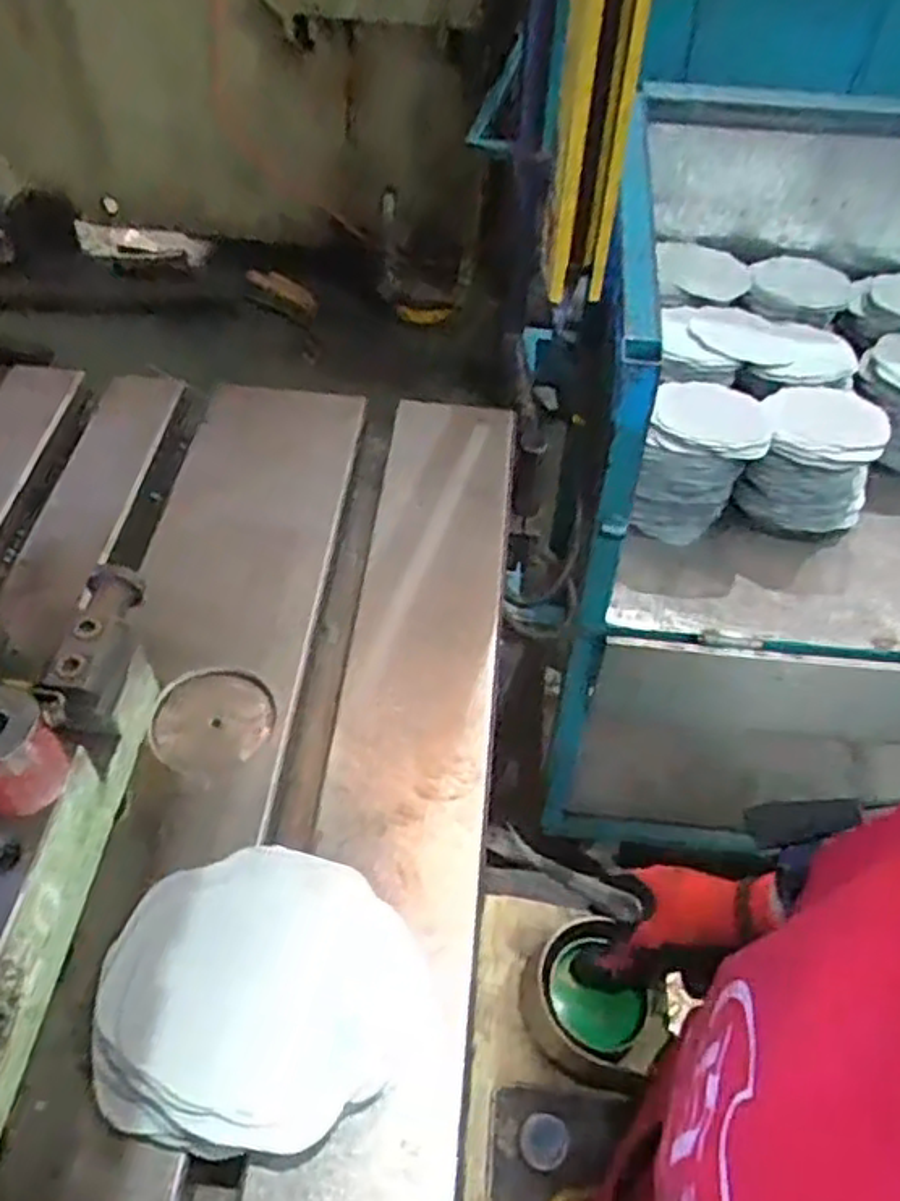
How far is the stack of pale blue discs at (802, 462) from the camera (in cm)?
121.2
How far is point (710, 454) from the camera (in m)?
1.16
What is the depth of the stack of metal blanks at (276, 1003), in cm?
52.0
